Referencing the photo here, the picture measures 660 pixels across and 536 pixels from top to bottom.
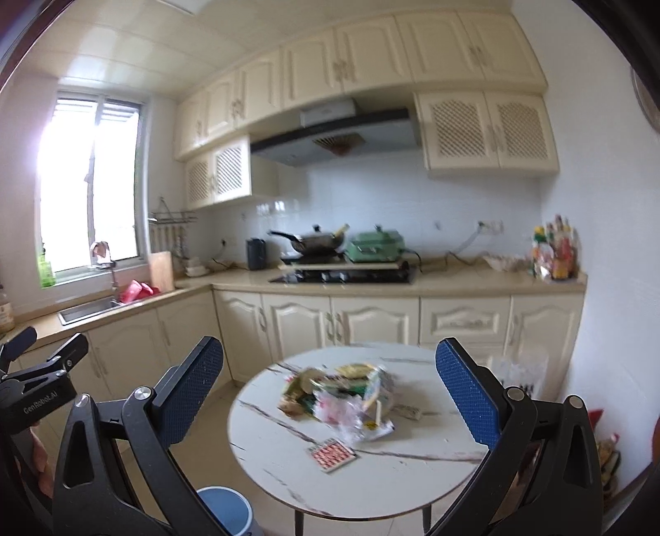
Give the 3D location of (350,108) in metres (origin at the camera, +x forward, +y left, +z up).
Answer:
(1.173, -0.124, 0.840)

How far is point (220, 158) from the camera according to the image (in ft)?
5.529

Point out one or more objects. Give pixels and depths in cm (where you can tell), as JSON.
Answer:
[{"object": "blue bin", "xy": [227, 509]}, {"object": "red-and-white checked card", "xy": [330, 454], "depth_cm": 35.3}, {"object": "round tabletop", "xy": [412, 474], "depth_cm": 28.3}, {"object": "cabinets", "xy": [371, 317], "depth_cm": 115.5}]

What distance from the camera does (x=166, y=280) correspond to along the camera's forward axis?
4.565 ft

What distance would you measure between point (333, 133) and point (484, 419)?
4.355 feet

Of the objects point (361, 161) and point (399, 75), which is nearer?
point (399, 75)

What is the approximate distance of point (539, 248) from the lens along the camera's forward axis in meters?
0.931

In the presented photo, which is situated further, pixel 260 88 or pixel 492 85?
pixel 260 88

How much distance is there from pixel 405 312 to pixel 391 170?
959 mm

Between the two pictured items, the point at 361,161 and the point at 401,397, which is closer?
the point at 401,397

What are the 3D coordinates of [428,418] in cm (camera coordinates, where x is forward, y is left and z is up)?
(41.0, -20.0, -30.3)

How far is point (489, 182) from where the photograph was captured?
1324 mm

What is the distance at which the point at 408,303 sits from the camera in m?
1.074

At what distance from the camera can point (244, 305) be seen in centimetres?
145.1

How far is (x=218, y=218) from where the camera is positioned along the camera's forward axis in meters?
2.177

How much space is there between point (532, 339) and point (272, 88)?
200.9 centimetres

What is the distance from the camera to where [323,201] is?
1.771 metres

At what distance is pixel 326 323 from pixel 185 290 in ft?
2.841
